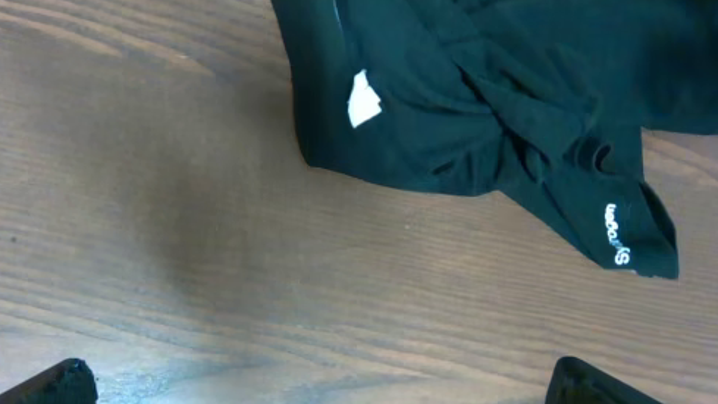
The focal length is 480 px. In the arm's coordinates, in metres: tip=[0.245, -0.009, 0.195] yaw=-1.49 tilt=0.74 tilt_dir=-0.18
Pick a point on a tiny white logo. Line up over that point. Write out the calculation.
Tiny white logo: at (621, 259)
Going straight down, the gripper lands at: (231, 352)
Offset right in the image ≈ 0.291 m
Offset up in the image ≈ 0.071 m
Image right, in the arm's axes = (cos(yaw), sin(yaw)) = (cos(-1.49), sin(-1.49)) = (0.081, -0.997)
Image up, in the arm's axes = (-sin(yaw), cos(yaw)) = (0.997, 0.081)
Move = offset right · image right + offset up · image up = 0.291 · (0.081, -0.997) + 0.071 · (0.997, 0.081) = (0.094, -0.284) m
Goal = tip + move = (0.245, -0.009) + (0.094, -0.284) = (0.339, -0.293) m
Distance to move = √(0.094² + (-0.284)²) = 0.299 m
Lined up to begin with (within 0.02 m)? 0.299 ≥ 0.02, so no
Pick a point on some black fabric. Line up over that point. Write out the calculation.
Black fabric: at (542, 50)
Going straight down, the gripper lands at: (231, 352)
Offset right in the image ≈ 0.232 m
Offset up in the image ≈ 0.234 m
Image right, in the arm's axes = (cos(yaw), sin(yaw)) = (cos(-1.49), sin(-1.49)) = (0.081, -0.997)
Image up, in the arm's axes = (-sin(yaw), cos(yaw)) = (0.997, 0.081)
Move = offset right · image right + offset up · image up = 0.232 · (0.081, -0.997) + 0.234 · (0.997, 0.081) = (0.252, -0.212) m
Goal = tip + move = (0.245, -0.009) + (0.252, -0.212) = (0.497, -0.221) m
Distance to move = √(0.252² + (-0.212)²) = 0.329 m
Lined up to begin with (within 0.02 m)? 0.329 ≥ 0.02, so no
